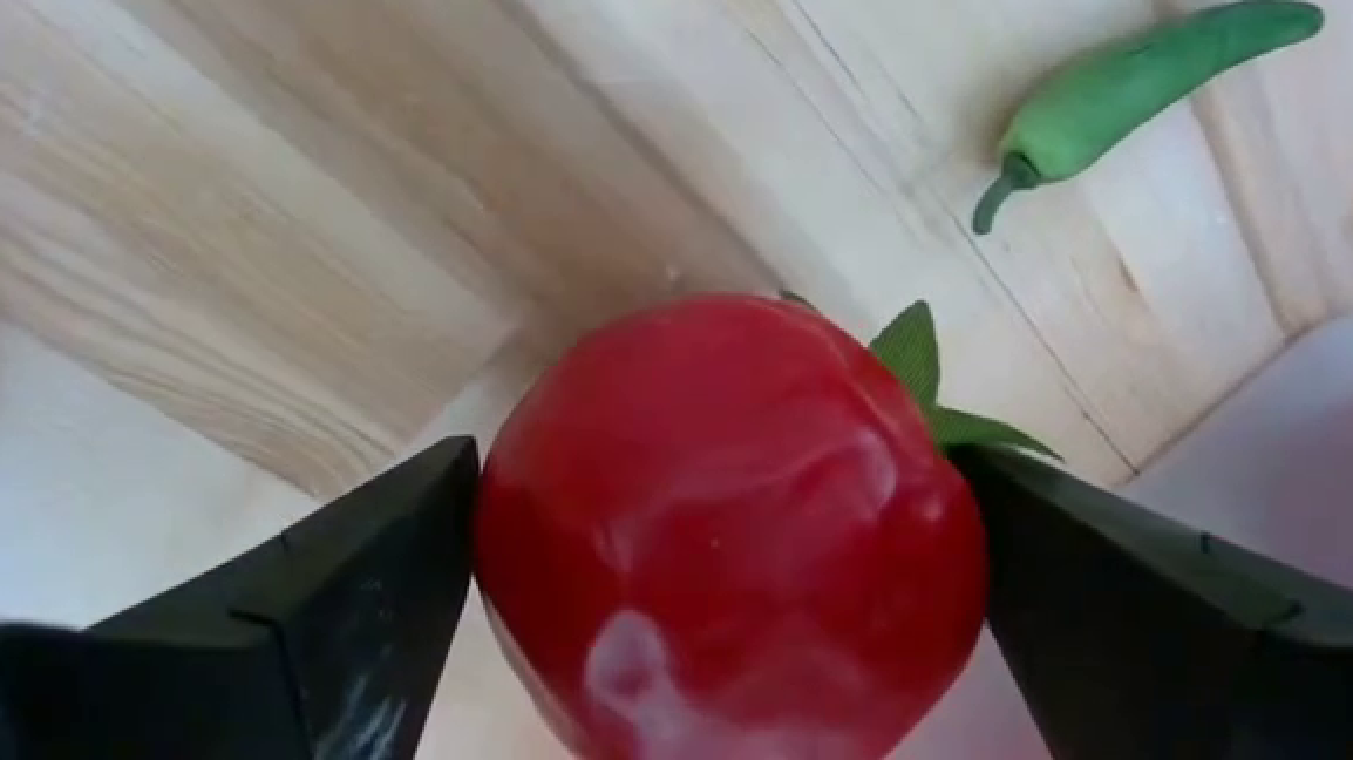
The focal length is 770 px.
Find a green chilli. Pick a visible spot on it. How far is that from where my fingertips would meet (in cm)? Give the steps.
Where the fingertips would meet: pixel (715, 472), depth ≈ 10.9 cm
Green chilli: pixel (1119, 83), depth ≈ 12.5 cm
Forward = object depth - fingertip depth = 12.5 - 10.9 = 1.6 cm
Right of the fingertips ≈ 6.9 cm
Down from the fingertips ≈ -6.1 cm
Straight-line distance = √(forward² + right² + down²) = √(1.6² + 6.9² + (-6.1)²) = 9.3 cm
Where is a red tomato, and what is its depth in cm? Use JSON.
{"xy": [735, 552], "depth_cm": 7.7}
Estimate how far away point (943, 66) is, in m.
0.123
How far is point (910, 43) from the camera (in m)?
0.119
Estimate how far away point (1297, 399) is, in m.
0.172
